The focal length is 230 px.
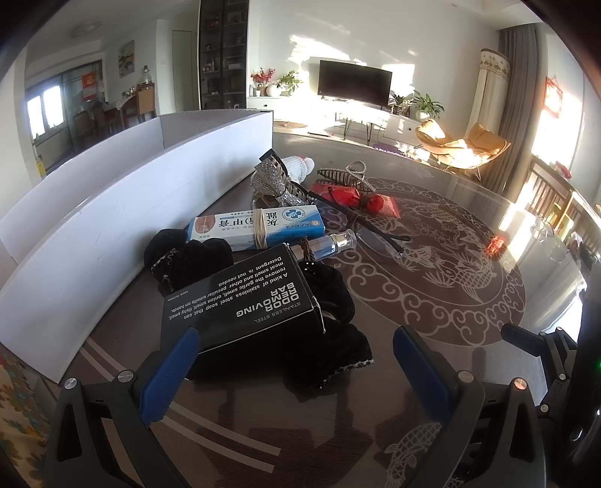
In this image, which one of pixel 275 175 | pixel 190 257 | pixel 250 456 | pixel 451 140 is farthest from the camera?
pixel 451 140

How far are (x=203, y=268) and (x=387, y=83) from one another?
3077 millimetres

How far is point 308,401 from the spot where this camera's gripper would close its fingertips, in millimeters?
63

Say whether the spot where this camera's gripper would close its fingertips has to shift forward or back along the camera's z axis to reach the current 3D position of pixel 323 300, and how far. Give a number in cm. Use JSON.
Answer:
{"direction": "forward", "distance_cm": 3.1}

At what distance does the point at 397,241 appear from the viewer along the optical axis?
26.2cm

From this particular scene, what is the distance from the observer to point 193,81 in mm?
2982

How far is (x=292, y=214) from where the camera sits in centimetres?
24.0

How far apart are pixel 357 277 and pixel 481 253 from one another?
0.222 m

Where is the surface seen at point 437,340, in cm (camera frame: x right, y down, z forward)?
(12.8, 7.1, 16.9)

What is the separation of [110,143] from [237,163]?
0.982 feet

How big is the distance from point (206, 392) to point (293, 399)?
0.202 feet

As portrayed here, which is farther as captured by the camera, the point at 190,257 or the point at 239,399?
the point at 190,257

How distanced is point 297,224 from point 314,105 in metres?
2.936

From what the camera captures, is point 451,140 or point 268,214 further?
point 451,140

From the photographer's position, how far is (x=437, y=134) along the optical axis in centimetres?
166.7

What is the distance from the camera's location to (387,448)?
0.358ft

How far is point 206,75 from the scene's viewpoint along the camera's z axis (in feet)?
7.949

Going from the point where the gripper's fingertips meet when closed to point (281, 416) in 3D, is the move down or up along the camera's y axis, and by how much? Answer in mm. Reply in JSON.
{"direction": "down", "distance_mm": 69}

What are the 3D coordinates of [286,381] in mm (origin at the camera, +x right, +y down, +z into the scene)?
(-5, 85, 147)

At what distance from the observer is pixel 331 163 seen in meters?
0.429

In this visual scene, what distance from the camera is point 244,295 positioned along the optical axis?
0.131 metres

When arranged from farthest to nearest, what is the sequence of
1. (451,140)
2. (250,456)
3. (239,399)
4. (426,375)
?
(451,140) → (239,399) → (250,456) → (426,375)

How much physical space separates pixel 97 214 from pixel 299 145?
1.553 feet

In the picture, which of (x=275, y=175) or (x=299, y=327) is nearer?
(x=299, y=327)

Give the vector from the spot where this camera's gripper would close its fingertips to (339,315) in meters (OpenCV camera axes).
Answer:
(0.033, 0.004, 0.030)

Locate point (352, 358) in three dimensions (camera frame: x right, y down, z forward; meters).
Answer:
(0.033, 0.056, 0.121)

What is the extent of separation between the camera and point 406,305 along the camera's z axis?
0.197 m
